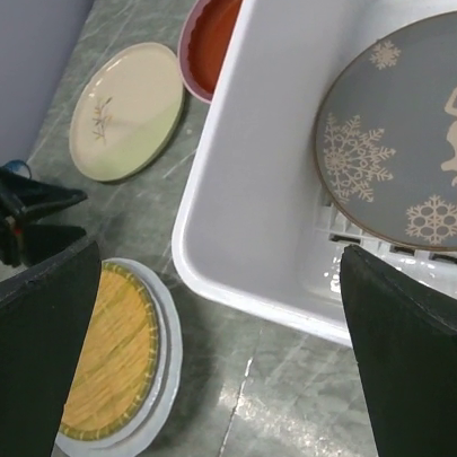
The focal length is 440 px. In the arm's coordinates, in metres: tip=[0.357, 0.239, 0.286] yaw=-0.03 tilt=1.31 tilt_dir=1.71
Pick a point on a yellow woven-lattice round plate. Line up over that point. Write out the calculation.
Yellow woven-lattice round plate: pixel (119, 354)
Where the gripper would land: (387, 323)
Gap right in the image ≈ -0.276 m
Gap up in the image ≈ -0.015 m
Image right, in the arm's axes = (cos(yaw), sin(yaw)) = (cos(-0.03), sin(-0.03)) = (1.000, -0.030)
Image up, in the arm's axes = (-sin(yaw), cos(yaw)) = (0.030, 1.000)
Move = gap right × image right + gap up × image up = -0.276 × (1.000, -0.030) + (-0.015) × (0.030, 1.000) = (-0.276, -0.007) m
New position = tip + move = (0.357, 0.239) + (-0.276, -0.007) = (0.081, 0.232) m
Length of the move = √((-0.276)² + (-0.007)²) = 0.276 m
Lined up before the move (within 0.02 m)? 0.276 ≥ 0.02, so no
